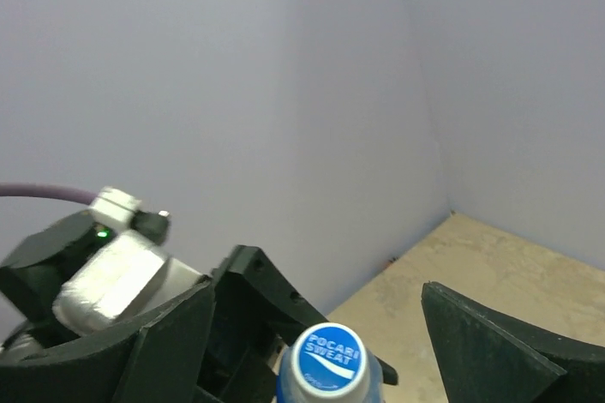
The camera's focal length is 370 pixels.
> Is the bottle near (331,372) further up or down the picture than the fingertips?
down
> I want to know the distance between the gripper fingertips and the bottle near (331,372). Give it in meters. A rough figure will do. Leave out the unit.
0.06
